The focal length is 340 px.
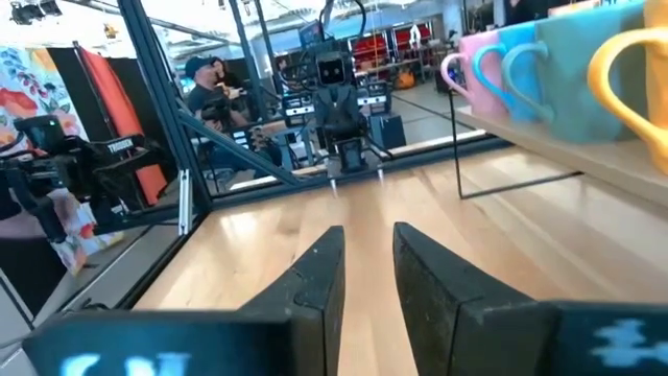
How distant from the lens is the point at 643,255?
34.2cm

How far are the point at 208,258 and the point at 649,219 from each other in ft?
1.98

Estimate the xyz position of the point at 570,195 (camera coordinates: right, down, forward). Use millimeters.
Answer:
(338, 12, 485)

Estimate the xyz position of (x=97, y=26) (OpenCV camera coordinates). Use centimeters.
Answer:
(-221.3, -150.1, 314.7)

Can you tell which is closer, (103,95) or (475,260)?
(475,260)

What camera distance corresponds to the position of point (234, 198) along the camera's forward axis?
78.3 cm

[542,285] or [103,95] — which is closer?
[542,285]

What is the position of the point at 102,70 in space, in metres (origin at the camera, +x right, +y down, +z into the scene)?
(-2.161, -1.091, 3.144)

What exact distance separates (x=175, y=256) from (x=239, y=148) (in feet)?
0.86

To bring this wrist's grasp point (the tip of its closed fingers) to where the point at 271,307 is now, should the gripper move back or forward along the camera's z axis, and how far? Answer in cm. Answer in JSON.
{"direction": "back", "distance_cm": 5.0}

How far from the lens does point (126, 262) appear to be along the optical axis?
1.982ft

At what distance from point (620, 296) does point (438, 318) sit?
1.099 feet

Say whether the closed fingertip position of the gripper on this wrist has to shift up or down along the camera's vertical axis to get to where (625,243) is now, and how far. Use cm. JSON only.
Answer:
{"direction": "down", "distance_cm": 4.2}

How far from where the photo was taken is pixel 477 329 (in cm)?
5.5

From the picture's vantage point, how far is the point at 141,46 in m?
0.66

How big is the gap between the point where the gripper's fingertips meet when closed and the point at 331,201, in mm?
567

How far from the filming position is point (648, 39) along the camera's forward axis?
17.5 cm

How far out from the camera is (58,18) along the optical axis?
9.056 ft

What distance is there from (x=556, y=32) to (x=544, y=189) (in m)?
0.33

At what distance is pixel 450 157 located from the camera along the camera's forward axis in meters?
0.74

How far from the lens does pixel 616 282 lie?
1.042ft

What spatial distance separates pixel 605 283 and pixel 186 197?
2.311 feet

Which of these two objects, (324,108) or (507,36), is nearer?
(507,36)

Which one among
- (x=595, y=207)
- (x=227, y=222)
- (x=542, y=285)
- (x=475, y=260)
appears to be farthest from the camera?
(x=227, y=222)

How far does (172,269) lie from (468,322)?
57.6 cm

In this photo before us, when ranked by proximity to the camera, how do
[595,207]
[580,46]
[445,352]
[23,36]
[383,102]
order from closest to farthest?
[445,352] → [580,46] → [595,207] → [383,102] → [23,36]

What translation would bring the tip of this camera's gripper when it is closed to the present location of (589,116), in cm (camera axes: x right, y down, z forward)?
(18.0, -7.2, 14.5)
